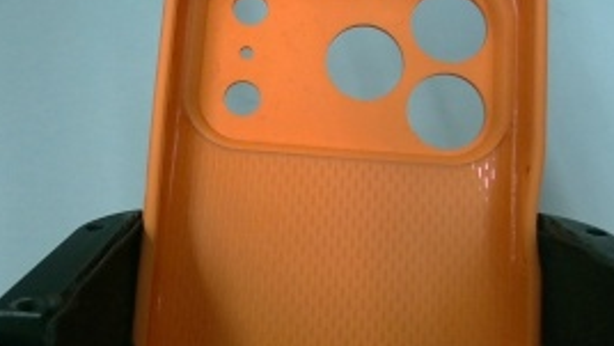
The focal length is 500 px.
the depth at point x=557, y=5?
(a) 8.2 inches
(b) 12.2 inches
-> a
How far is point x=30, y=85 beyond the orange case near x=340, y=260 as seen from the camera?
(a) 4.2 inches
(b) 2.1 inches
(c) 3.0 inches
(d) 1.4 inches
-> a
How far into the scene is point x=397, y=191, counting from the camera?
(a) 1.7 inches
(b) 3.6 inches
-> b
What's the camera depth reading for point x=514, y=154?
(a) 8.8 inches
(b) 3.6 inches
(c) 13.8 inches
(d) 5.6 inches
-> b
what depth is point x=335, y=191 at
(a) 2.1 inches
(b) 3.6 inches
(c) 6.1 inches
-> b
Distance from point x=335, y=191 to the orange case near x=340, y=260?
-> 0.5 inches
